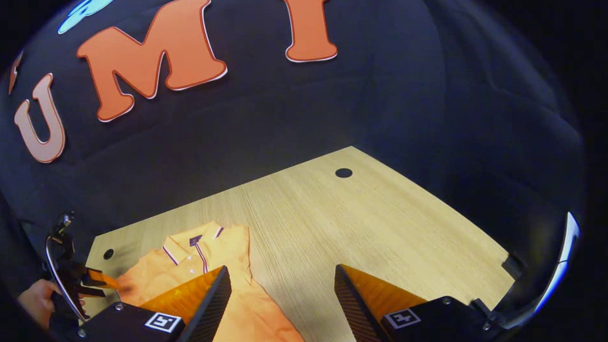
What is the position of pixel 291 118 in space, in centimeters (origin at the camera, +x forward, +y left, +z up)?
(58.1, 3.2, 17.2)

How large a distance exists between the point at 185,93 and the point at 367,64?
21.59 inches

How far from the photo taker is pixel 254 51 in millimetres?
419

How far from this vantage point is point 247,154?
23.08 inches

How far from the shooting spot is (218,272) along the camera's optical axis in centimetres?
12.1

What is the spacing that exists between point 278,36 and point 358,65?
275 millimetres

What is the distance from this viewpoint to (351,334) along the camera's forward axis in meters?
0.215

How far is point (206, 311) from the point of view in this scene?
0.074m

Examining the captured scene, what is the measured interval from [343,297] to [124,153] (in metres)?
0.598

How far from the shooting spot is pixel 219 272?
0.121 meters

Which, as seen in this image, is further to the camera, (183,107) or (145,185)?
(145,185)

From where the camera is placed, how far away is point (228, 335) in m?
0.213

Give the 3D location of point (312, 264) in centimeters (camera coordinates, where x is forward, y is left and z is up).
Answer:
(35.5, -2.1, -19.9)

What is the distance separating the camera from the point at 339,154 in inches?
28.92

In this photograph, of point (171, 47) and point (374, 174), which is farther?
point (374, 174)

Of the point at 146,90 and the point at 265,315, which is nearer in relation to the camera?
the point at 265,315

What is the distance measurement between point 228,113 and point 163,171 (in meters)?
0.260

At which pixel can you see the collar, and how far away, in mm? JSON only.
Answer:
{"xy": [192, 240], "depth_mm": 434}

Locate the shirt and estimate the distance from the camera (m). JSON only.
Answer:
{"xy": [249, 340], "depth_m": 0.210}
